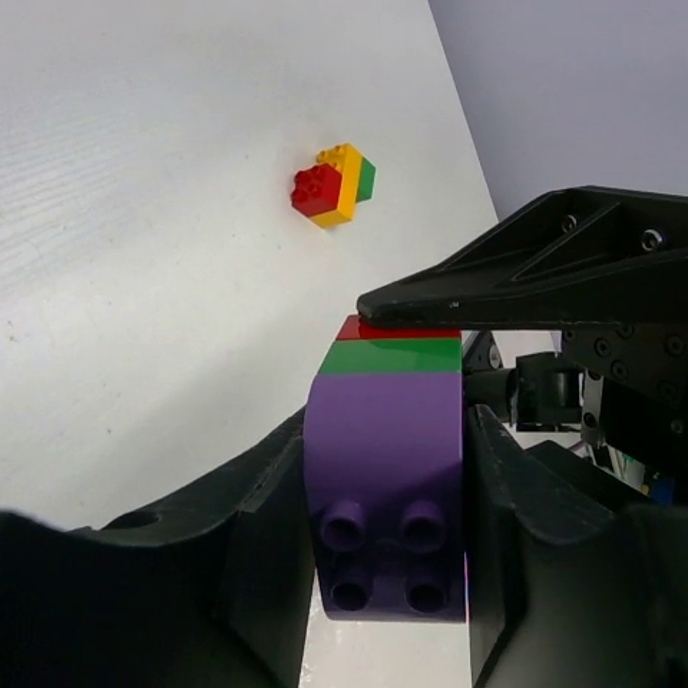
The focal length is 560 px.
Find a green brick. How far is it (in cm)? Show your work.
Pixel: (353, 354)
Endpoints: (325, 357), (460, 354)
Size in the image = √((460 − 325)² + (357 − 354)²) = 135 px
True size ≈ 3.0 cm
Depth = focal length × true size / size in the image = 560 × 3.0 / 135 = 12.4 cm
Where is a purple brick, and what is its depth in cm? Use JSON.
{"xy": [381, 430], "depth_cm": 10.9}
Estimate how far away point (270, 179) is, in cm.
41.8
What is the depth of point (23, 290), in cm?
27.4
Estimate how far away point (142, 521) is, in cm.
7.3
